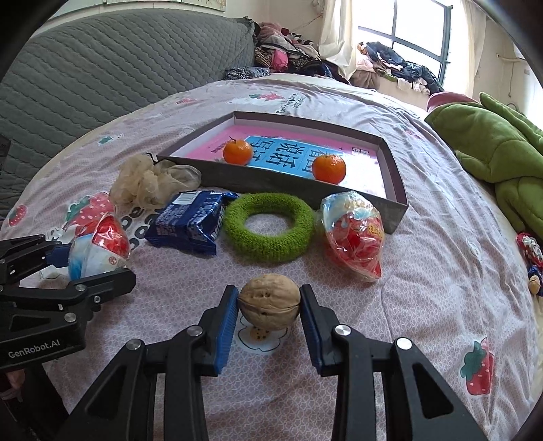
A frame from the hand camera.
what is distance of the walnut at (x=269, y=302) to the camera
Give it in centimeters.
10.1 centimeters
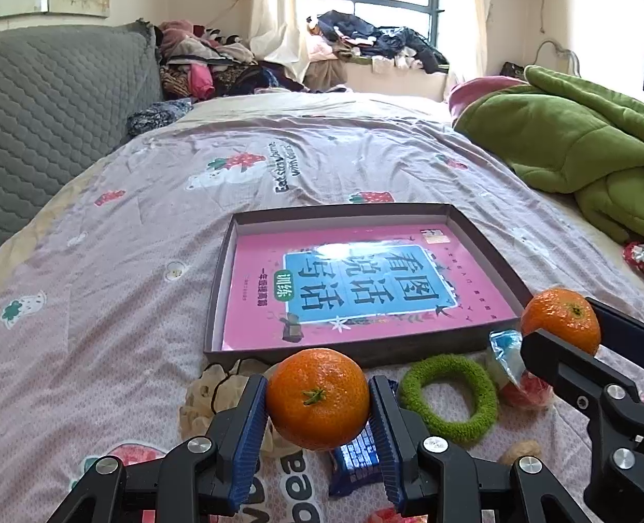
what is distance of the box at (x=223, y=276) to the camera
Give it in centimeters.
31.1 centimeters
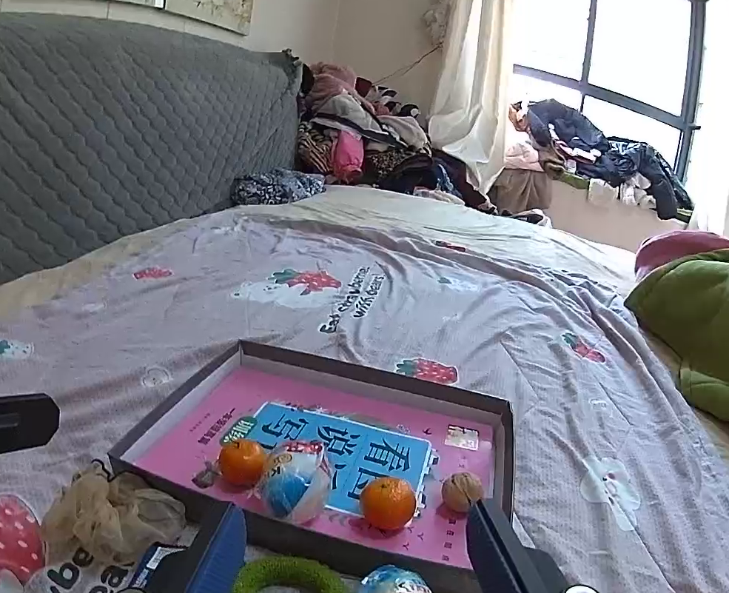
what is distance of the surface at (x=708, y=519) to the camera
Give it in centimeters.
30.4 centimeters
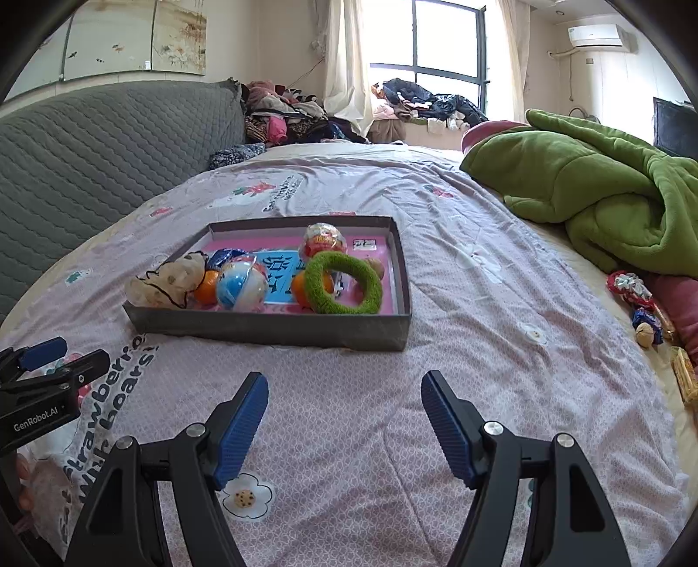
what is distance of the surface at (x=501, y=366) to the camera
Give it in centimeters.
19.0 centimeters
